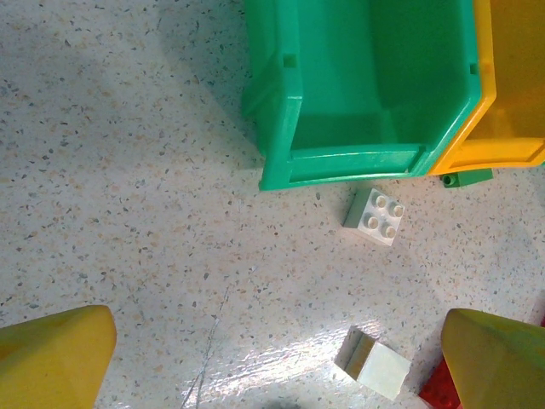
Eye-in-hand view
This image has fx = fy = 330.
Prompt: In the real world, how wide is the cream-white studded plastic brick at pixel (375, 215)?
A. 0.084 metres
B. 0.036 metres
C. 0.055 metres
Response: B

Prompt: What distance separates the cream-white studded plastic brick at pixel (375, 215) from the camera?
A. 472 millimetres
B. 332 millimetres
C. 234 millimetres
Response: C

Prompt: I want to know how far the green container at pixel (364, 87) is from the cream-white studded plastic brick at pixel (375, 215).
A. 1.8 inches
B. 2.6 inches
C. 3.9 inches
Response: C

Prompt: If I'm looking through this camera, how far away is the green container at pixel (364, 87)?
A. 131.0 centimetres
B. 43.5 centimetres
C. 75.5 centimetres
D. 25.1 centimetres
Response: D

